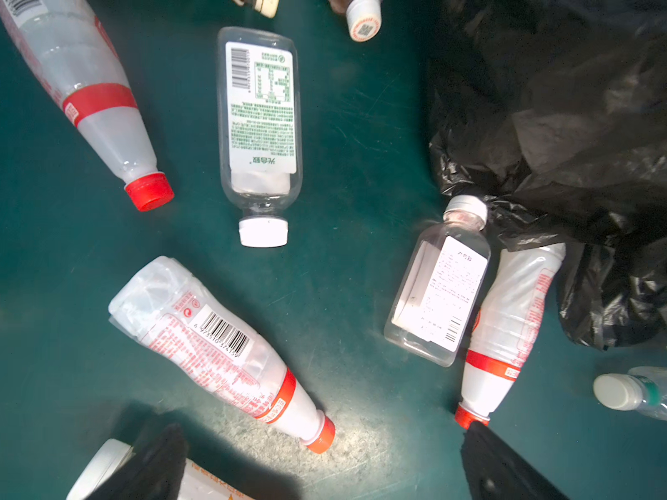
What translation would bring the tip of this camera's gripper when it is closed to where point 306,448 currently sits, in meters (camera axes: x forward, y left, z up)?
(0.168, 0.022, -0.122)

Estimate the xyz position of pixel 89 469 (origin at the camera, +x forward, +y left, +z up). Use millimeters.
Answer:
(173, 165, -138)

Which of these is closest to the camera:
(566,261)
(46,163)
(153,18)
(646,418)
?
(46,163)

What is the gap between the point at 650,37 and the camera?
128 millimetres

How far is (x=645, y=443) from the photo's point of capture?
1.309 feet

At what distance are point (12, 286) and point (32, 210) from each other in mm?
56

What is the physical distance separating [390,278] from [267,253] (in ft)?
0.425

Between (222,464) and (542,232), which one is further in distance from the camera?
(542,232)

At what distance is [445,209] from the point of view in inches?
12.63

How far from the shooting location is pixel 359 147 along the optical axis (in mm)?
295

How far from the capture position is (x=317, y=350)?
0.268 metres

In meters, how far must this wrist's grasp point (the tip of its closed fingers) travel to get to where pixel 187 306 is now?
0.138

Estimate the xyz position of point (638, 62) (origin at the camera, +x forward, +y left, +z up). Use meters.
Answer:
(0.133, -0.132, 0.076)

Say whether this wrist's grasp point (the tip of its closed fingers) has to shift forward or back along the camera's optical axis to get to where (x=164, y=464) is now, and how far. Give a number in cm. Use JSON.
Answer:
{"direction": "back", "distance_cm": 1.9}

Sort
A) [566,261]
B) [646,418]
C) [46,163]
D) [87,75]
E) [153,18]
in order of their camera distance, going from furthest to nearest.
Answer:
[646,418] → [566,261] → [153,18] → [46,163] → [87,75]

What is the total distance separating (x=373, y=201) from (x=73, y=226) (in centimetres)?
26.3

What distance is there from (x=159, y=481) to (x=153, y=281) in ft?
0.456

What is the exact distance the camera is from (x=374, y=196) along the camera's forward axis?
296mm

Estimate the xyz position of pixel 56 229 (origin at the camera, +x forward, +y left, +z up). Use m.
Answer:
(0.213, 0.219, 0.015)

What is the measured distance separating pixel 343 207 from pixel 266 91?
0.115 metres

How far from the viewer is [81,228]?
21.9cm

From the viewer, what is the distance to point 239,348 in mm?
199

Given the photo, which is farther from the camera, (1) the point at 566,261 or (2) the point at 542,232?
(1) the point at 566,261

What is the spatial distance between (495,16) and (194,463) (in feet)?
1.259

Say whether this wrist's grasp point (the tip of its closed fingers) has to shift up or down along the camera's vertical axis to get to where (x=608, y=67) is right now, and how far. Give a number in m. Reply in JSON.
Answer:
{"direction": "up", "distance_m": 0.136}

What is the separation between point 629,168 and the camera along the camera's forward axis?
0.164m

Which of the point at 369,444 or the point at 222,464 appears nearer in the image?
the point at 222,464
